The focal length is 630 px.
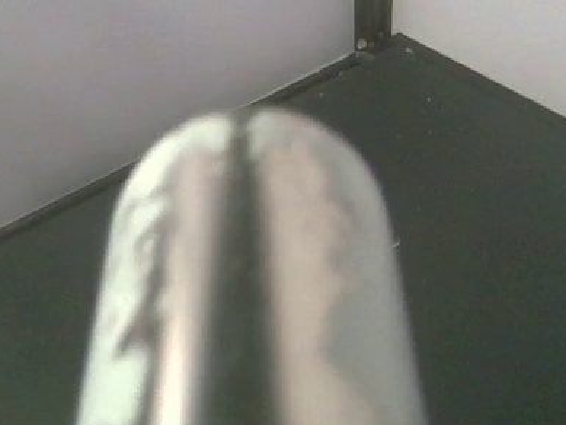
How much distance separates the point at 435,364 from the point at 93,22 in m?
0.36

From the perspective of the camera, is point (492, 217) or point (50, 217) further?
point (50, 217)

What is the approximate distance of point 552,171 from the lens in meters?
0.49

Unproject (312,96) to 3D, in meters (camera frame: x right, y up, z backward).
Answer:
(0.026, 0.107, -0.579)

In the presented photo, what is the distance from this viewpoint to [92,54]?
0.51m

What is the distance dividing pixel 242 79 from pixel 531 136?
0.892 feet

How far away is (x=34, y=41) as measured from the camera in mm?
477

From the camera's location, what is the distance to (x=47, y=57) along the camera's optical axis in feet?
1.61

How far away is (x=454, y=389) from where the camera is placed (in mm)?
368

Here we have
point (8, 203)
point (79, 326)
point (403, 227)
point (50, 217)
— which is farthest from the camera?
point (8, 203)

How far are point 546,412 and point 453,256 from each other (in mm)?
114

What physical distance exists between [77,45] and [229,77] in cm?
16.3

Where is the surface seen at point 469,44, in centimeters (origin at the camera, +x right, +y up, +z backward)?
(17.3, 15.8, -59.6)

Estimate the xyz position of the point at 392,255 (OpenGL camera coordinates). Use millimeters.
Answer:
(73, -28, -439)

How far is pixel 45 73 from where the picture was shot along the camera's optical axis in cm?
49.8

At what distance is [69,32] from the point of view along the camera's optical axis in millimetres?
491

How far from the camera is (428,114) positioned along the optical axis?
0.55m

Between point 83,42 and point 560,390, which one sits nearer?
point 560,390

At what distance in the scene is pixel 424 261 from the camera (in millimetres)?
435

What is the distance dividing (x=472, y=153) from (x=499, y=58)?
122 mm

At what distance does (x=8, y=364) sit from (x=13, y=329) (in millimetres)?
27

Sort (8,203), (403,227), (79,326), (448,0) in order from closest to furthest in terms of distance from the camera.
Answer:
(79,326) → (403,227) → (8,203) → (448,0)

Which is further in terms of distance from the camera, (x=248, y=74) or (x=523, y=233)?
(x=248, y=74)
